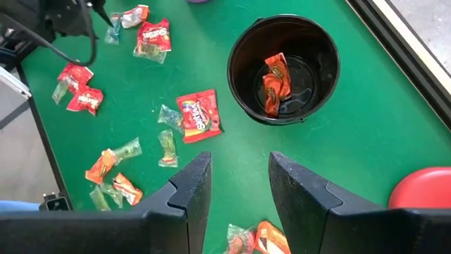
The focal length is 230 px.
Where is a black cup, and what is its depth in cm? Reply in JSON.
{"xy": [287, 34], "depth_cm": 34.5}
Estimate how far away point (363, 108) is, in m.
0.38
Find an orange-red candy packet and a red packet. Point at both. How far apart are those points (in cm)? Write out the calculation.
Orange-red candy packet: at (130, 192), depth ≈ 47.6 cm
Red packet: at (198, 106), depth ≈ 44.9 cm
Offset across the image ≈ 22.9 cm
Depth offset = 47.6 − 44.9 = 2.7 cm
Total distance = √(offset across the image² + depth offset²) = √(22.9² + 2.7²) = 23.1 cm
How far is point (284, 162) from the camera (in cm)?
9.2
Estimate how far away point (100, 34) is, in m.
0.55
